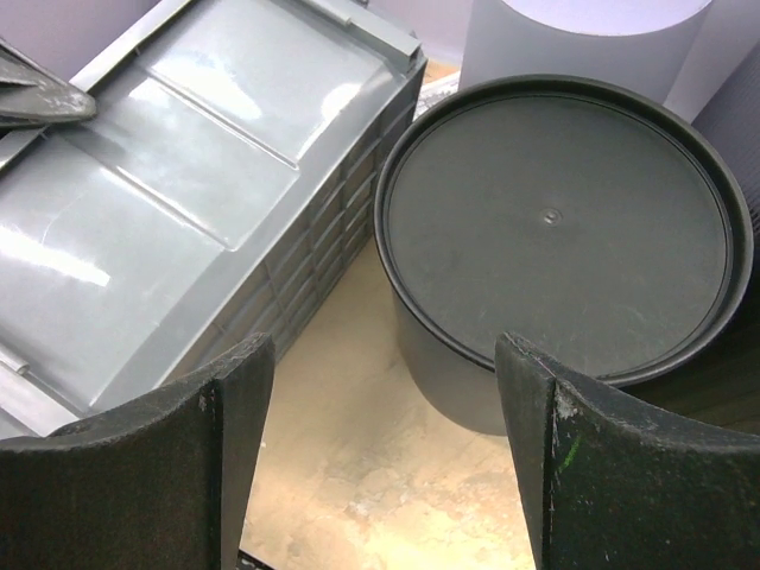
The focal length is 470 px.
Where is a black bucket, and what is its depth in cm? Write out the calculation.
Location: (552, 210)
Opposite edges: (395, 294), (729, 172)
Size in the image = √((729 - 395)² + (294 - 172)²) = 356 px
Actual size ≈ 22.8 cm
Depth = focal length · actual size / size in the image = 470 · 22.8 / 356 = 30.1 cm
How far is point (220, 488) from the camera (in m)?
0.10
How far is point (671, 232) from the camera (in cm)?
29.3
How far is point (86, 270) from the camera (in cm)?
28.0
